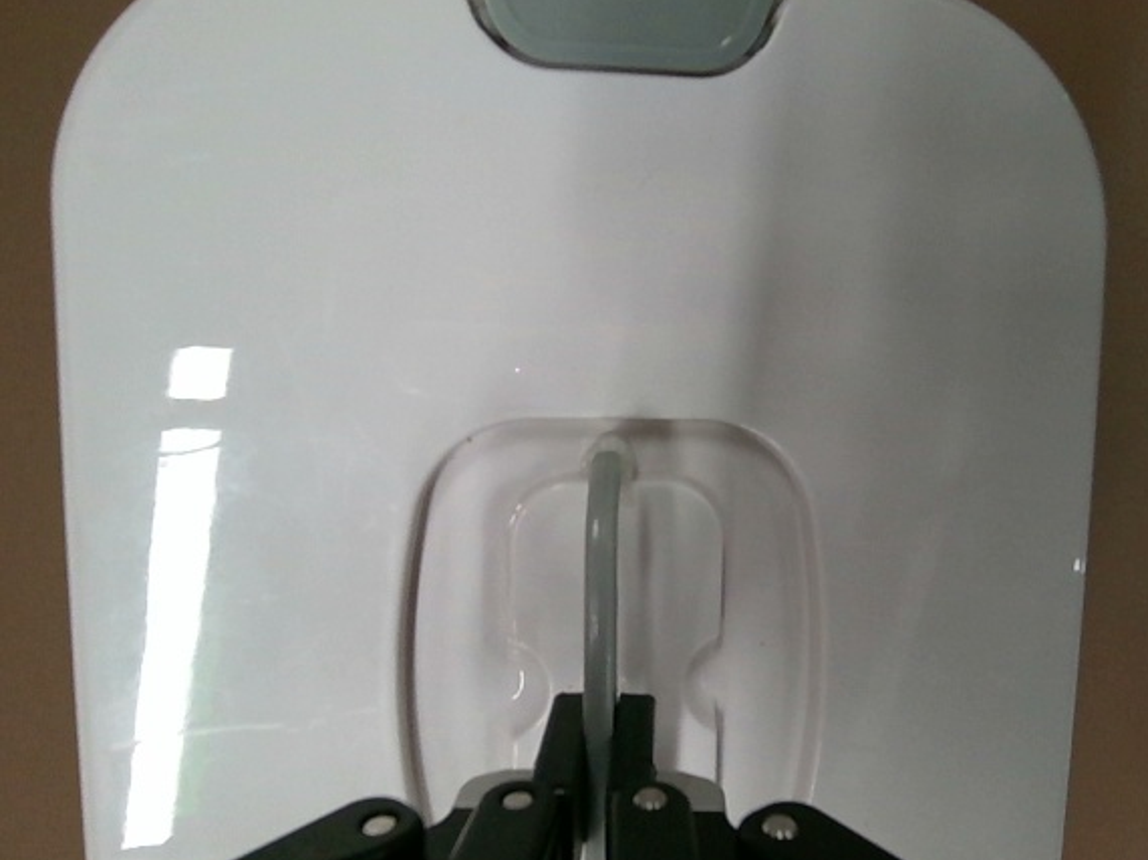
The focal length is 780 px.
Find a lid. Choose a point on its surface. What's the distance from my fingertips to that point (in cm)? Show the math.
Where the fingertips would meet: pixel (601, 742), depth ≈ 16.4 cm
Lid: pixel (303, 359), depth ≈ 21.4 cm
Forward = object depth − fingertip depth = 21.4 − 16.4 = 5.0 cm
Right of the fingertips ≈ -8.5 cm
Down from the fingertips ≈ -8.7 cm
Distance = √(forward² + right² + down²) = √(5.0² + (-8.5)² + (-8.7)²) = 13.2 cm
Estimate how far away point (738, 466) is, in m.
0.232
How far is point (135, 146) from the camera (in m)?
0.202
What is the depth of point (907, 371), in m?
0.234
